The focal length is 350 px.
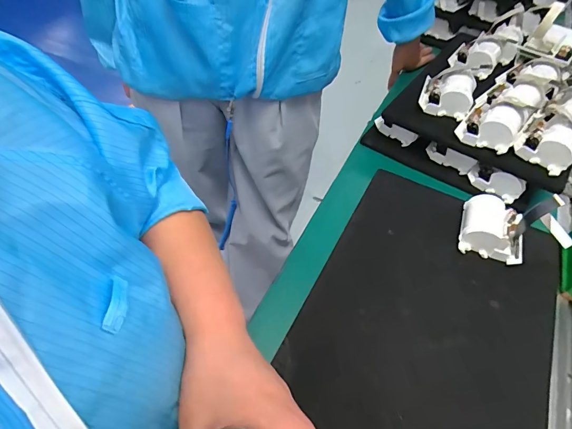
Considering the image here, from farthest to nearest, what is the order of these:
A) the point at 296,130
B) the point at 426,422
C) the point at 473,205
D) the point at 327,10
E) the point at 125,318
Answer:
the point at 296,130, the point at 327,10, the point at 473,205, the point at 426,422, the point at 125,318

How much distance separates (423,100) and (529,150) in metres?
0.154

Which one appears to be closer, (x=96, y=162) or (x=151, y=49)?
(x=96, y=162)

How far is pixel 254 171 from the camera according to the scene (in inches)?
26.98

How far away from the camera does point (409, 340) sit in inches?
14.79

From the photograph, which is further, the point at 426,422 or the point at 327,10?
the point at 327,10

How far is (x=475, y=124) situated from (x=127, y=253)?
17.55 inches

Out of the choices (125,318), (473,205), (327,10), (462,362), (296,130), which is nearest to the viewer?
(125,318)

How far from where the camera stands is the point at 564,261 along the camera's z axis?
41.6 cm

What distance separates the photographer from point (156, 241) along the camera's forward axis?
32.5 cm

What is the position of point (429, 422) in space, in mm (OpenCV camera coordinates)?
(133, 193, 326)

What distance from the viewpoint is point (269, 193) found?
2.393ft

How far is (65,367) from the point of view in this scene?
0.614ft

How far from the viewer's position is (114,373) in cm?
20.6

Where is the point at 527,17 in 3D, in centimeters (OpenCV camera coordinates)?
(46.5, -37.9, 67.7)

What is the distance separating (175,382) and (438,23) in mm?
857

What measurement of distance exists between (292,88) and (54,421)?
52.0 cm

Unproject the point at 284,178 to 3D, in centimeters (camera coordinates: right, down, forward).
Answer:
(-0.2, -7.2, 71.5)

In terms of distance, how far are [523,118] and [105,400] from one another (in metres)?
0.549

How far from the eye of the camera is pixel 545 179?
0.459 metres

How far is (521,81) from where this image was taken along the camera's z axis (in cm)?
52.2

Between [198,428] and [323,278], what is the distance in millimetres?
213

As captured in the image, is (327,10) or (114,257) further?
(327,10)
